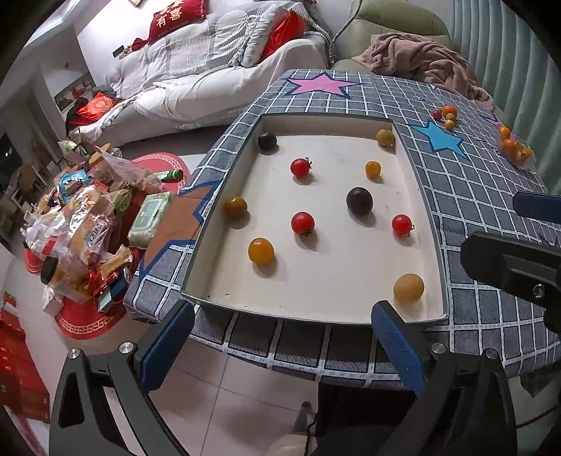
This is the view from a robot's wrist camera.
> if the fingers only open to 2in, is the red cherry tomato at pixel (302, 223) narrow enough for them? (yes/no)
Yes
> Consider the orange tomato at pixel (447, 109). Is the shallow white tray at pixel (330, 276) to its right or its left in the image?
Left
> Across the image, toward the red cherry tomato at pixel (302, 223), which way does the orange tomato at pixel (447, 109) need to go? Left or right?
Left
> Is the orange tomato at pixel (447, 109) a place that the red cherry tomato at pixel (302, 223) reaches by moving closer to the camera or farther from the camera?
Farther
